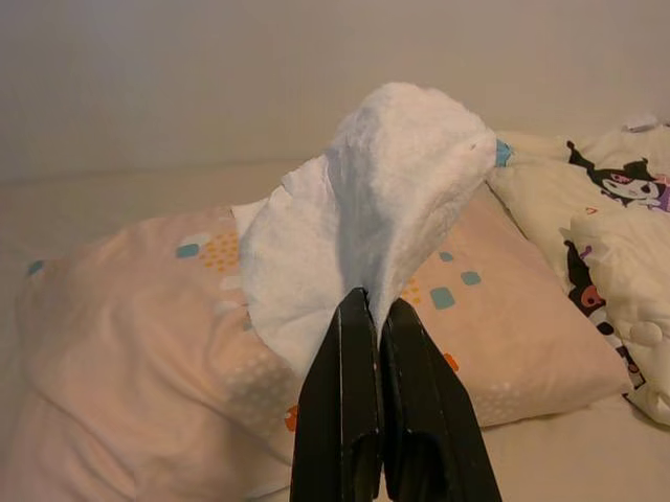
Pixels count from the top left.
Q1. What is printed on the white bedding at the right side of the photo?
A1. Cartoon characters with black, pointed shapes

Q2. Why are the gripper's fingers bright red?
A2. They aren't red; they're black.

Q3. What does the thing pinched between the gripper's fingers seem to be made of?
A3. It seems to be made of soft, fluffy fabric, like a towel.

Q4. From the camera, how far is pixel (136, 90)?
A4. ~33 inches.

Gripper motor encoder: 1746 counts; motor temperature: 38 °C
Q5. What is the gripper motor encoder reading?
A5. The gripper motor encoder reads 1746 counts.

